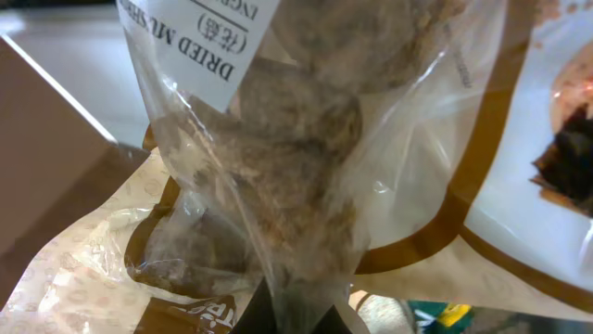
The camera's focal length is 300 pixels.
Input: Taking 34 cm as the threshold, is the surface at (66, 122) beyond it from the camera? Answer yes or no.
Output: Yes.
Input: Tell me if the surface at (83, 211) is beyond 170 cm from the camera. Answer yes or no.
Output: No.
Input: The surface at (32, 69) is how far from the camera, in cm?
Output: 73.0
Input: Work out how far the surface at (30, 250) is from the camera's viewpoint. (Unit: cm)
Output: 72.7
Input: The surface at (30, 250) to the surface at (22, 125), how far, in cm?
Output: 30.9
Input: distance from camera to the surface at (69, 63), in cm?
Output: 67.0
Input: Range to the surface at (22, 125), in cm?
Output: 74.0
